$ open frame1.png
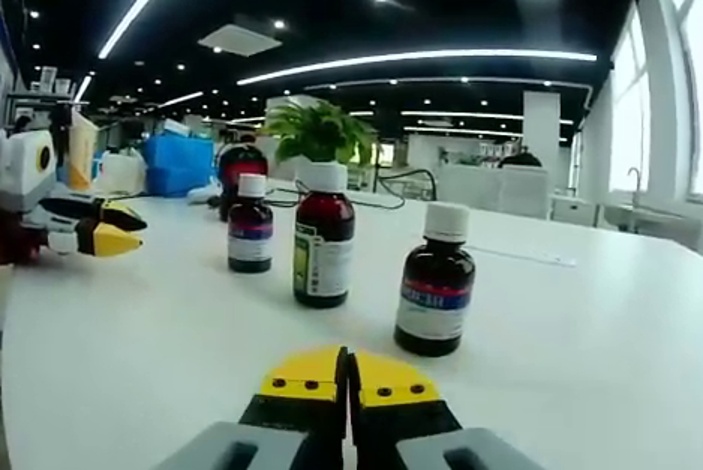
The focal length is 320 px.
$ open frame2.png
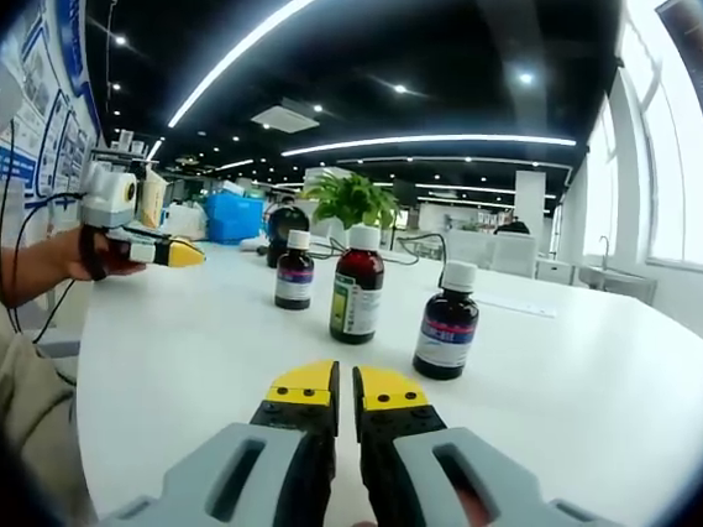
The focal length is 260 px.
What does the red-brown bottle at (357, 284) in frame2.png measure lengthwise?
11.5 cm.
